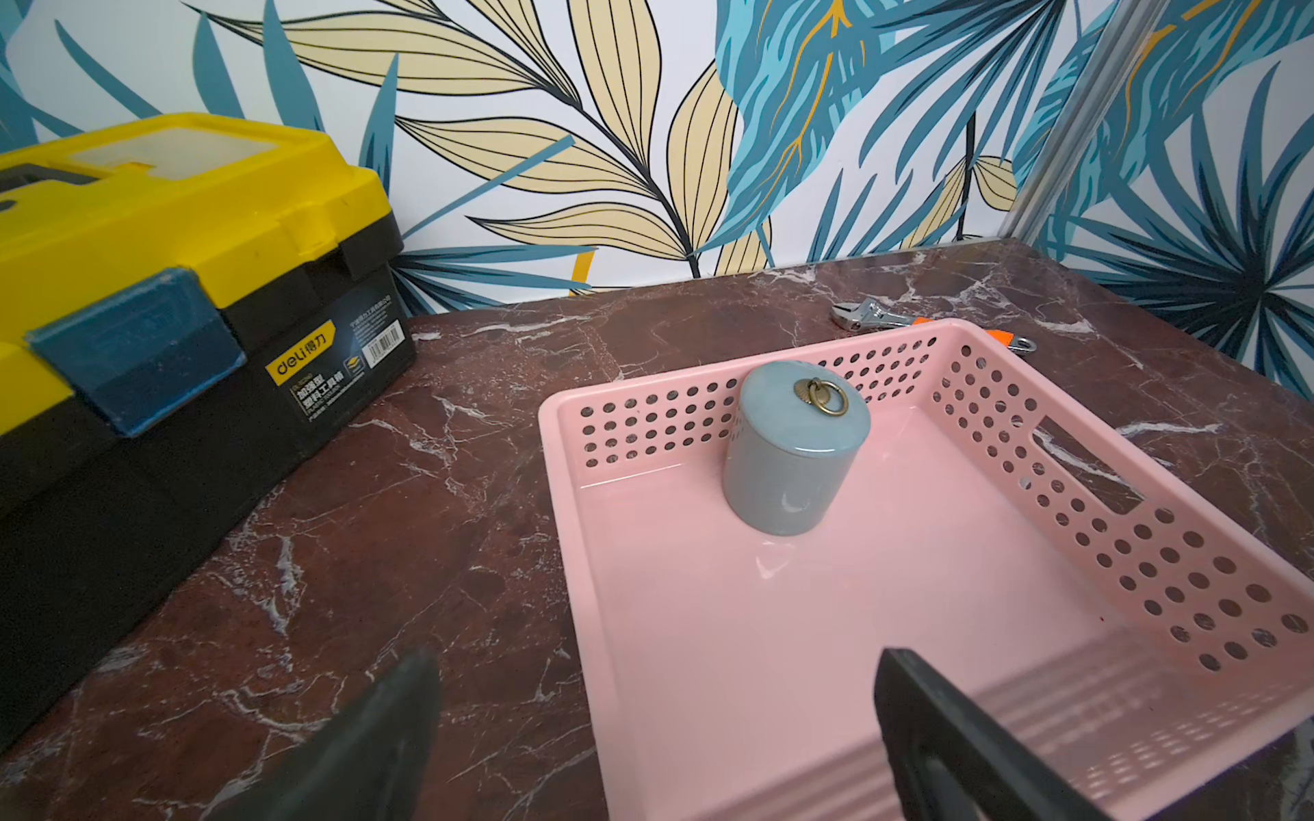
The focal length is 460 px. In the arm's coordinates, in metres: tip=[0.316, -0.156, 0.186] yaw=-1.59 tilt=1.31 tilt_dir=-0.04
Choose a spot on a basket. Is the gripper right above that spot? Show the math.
Basket: pixel (1108, 539)
Where the gripper would land: (637, 783)
Gap right in the image ≈ 0.294 m
Gap up in the image ≈ 0.126 m
Image right, in the arm's axes = (cos(yaw), sin(yaw)) = (cos(-1.59), sin(-1.59)) = (-0.019, -1.000)
Image up, in the arm's axes = (-sin(yaw), cos(yaw)) = (1.000, -0.019)
Move = gap right × image right + gap up × image up = 0.294 × (-0.019, -1.000) + 0.126 × (1.000, -0.019) = (0.120, -0.296) m
Goal = tip + move = (0.316, -0.156) + (0.120, -0.296) = (0.436, -0.452) m
Distance to move = √(0.120² + (-0.296)²) = 0.319 m
Lined up (within 0.02 m)? 0.319 ≥ 0.02, so no
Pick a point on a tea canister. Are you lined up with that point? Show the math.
Tea canister: pixel (788, 463)
Where the gripper would land: (637, 783)
Gap right in the image ≈ 0.084 m
Gap up in the image ≈ 0.143 m
Image right, in the arm's axes = (cos(yaw), sin(yaw)) = (cos(-1.59), sin(-1.59)) = (-0.019, -1.000)
Image up, in the arm's axes = (-sin(yaw), cos(yaw)) = (1.000, -0.019)
Move = gap right × image right + gap up × image up = 0.084 × (-0.019, -1.000) + 0.143 × (1.000, -0.019) = (0.141, -0.087) m
Goal = tip + move = (0.316, -0.156) + (0.141, -0.087) = (0.457, -0.243) m
Distance to move = √(0.141² + (-0.087)²) = 0.166 m
Lined up (within 0.02 m)? 0.166 ≥ 0.02, so no
